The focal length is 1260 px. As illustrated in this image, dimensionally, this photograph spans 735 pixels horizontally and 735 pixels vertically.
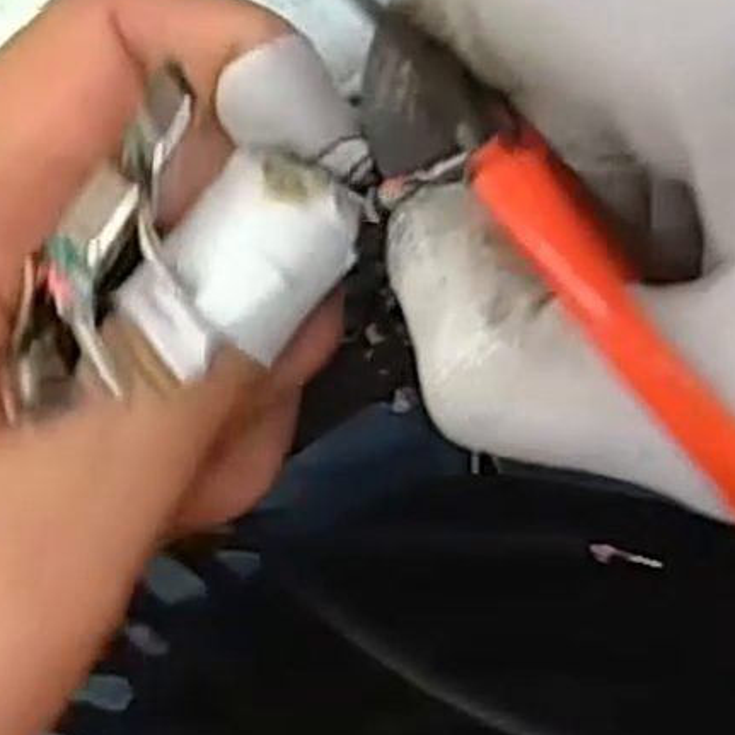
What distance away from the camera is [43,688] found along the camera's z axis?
0.517 feet

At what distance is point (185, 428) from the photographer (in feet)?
0.51

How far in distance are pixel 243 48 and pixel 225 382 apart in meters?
0.04

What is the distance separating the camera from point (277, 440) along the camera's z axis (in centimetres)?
18.6

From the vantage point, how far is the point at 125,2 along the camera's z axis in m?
0.16

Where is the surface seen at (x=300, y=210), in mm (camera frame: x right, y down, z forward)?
(-8, -19, 153)

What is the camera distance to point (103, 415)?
15.2 centimetres

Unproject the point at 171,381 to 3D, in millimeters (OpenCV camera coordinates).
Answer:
(-23, 1, 154)

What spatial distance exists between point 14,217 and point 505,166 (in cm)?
6.1

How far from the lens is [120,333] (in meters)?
0.16

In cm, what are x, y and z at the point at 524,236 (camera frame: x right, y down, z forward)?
(1.7, -1.5, 13.9)

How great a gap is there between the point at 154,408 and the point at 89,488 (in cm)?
1.1

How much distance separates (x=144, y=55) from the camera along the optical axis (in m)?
0.16

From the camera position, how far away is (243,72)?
162 millimetres

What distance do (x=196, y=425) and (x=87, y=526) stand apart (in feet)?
0.06

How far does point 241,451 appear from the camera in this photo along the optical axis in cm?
18.4
